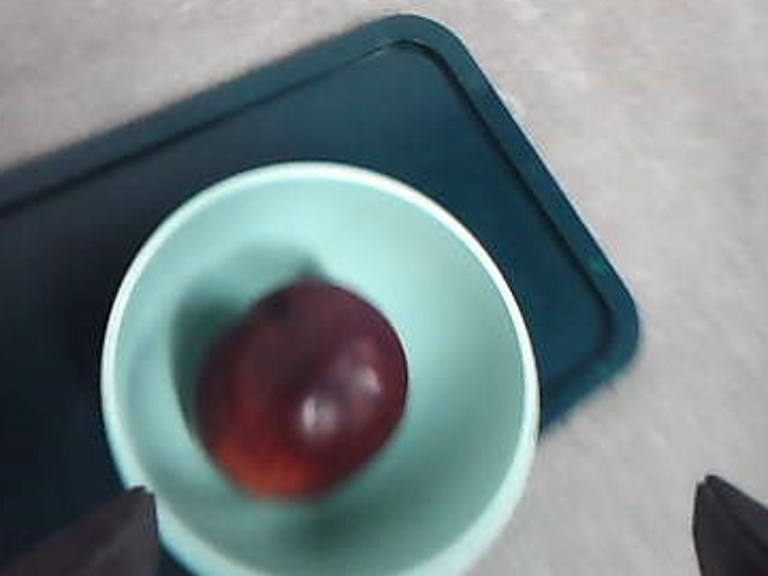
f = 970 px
What's the left-right separation from the fingertips to the plum, in inches? Tell me briefly.
1.4 inches to the left.
The distance from the gripper fingertips to the bowl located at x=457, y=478 is what, in inches? Tell me briefly.
roughly 6.6 inches
